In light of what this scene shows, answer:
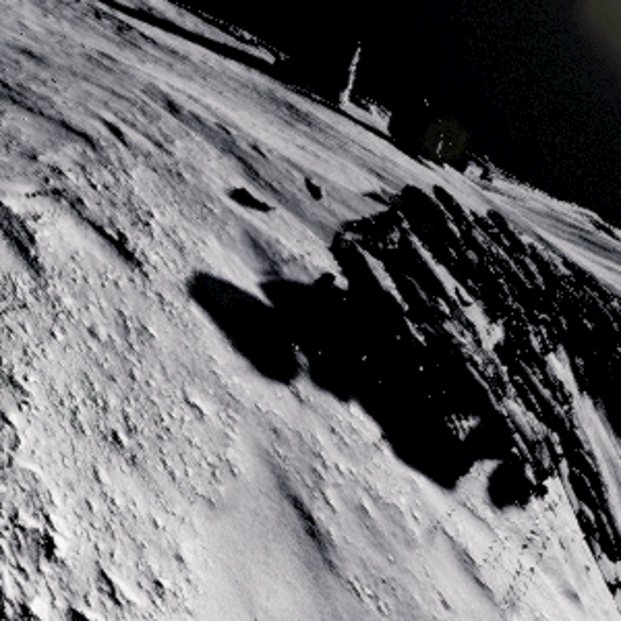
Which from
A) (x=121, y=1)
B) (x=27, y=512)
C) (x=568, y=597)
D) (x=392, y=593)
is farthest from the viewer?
(x=121, y=1)

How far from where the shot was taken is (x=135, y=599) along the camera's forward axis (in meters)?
3.00

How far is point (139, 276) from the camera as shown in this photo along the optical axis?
5071mm

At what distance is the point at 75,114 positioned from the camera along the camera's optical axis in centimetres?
749

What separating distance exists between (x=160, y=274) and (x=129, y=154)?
278 centimetres

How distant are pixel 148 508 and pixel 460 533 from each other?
11.5 ft

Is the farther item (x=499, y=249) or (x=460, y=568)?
(x=499, y=249)

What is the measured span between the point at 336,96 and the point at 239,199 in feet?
173

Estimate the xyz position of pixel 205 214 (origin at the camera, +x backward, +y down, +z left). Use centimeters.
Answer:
(-792, -119, 123)

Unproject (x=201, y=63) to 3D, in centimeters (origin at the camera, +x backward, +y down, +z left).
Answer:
(-3065, -1193, 521)

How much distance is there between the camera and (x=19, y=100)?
22.8 ft

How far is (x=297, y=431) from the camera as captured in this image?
5208mm

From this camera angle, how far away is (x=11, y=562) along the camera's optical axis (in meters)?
2.58

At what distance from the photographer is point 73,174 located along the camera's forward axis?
18.6ft

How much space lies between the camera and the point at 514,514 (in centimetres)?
756

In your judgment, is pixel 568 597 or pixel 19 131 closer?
pixel 19 131

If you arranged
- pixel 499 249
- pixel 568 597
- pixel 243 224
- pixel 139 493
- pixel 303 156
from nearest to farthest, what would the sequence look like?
pixel 139 493 → pixel 568 597 → pixel 243 224 → pixel 303 156 → pixel 499 249

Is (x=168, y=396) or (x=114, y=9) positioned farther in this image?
(x=114, y=9)

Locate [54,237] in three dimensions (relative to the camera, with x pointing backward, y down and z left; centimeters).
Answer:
(-456, -52, 171)

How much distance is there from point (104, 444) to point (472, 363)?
578cm

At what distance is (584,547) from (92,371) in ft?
34.9

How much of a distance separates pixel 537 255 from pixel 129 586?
27298 millimetres

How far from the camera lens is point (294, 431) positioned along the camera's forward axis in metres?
5.18
